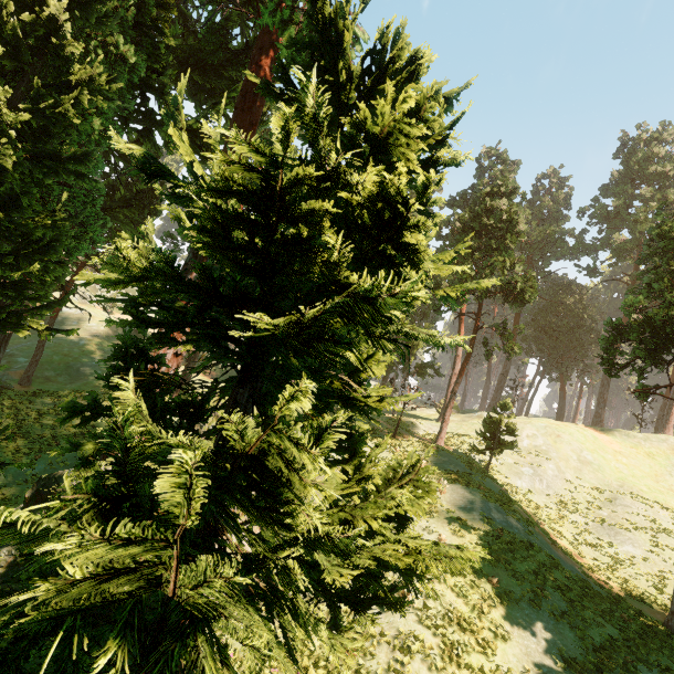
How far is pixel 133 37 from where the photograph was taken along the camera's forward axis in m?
17.5

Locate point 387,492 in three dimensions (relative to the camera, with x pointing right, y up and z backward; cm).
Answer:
(97, -300, -684)

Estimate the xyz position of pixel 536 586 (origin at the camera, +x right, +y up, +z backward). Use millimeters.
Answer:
(8178, -10220, -14565)

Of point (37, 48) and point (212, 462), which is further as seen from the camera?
point (37, 48)

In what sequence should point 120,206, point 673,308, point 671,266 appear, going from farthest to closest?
point 120,206 > point 671,266 > point 673,308

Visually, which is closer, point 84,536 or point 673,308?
point 84,536

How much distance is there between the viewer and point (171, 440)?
2572mm

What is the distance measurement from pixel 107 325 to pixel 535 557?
20.0 meters

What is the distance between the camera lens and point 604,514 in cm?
2657

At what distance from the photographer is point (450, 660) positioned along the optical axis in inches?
426

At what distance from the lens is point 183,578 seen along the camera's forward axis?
6.03 feet

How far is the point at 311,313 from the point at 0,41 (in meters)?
15.4

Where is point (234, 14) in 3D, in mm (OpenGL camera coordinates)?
(-7001, 22039, -24136)

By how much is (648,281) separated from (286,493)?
24705 mm

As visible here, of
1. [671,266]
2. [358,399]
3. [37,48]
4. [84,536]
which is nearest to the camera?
[84,536]

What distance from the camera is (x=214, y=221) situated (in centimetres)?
313

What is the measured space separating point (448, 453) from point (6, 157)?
1051 inches

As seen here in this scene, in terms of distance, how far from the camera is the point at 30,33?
10.5 metres

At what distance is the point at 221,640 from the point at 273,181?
1345 cm

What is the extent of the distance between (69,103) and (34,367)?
28573mm

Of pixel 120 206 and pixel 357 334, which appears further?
pixel 120 206

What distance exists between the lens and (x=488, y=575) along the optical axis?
1435 cm

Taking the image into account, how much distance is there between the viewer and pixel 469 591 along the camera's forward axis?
13.4 metres
